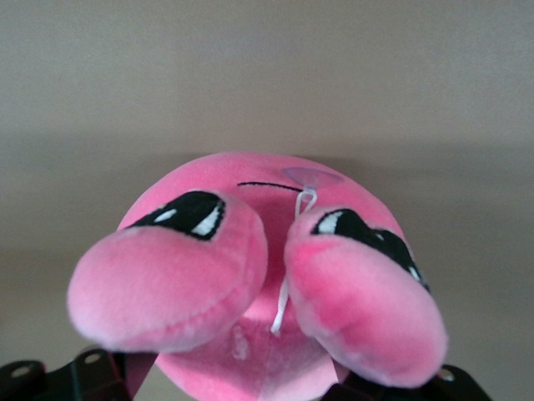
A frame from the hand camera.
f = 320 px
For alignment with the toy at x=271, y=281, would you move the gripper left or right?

Right

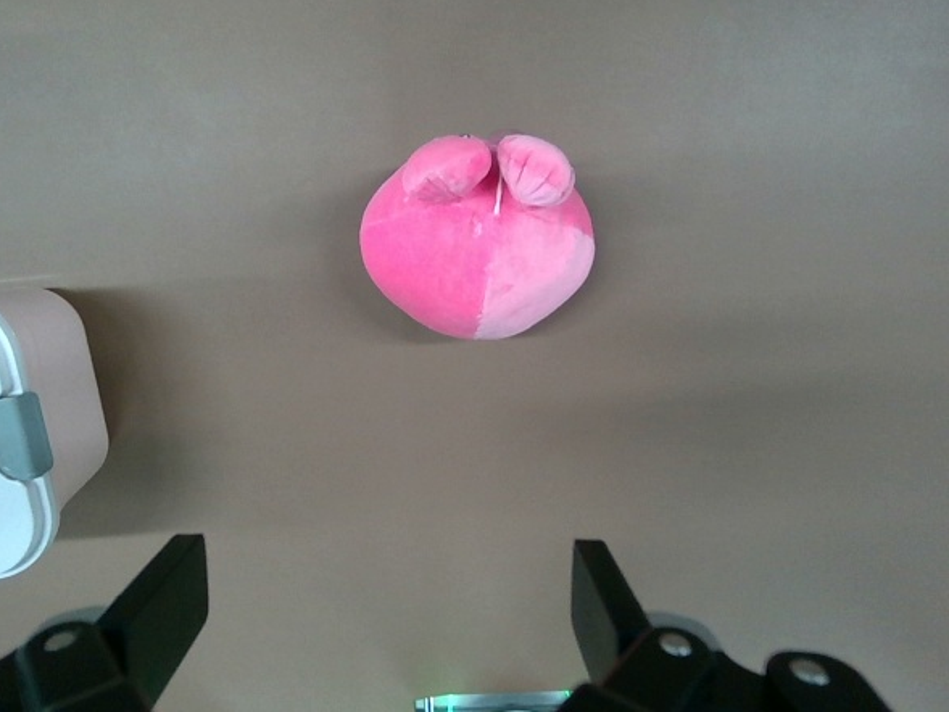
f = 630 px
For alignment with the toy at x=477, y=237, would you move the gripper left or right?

Right

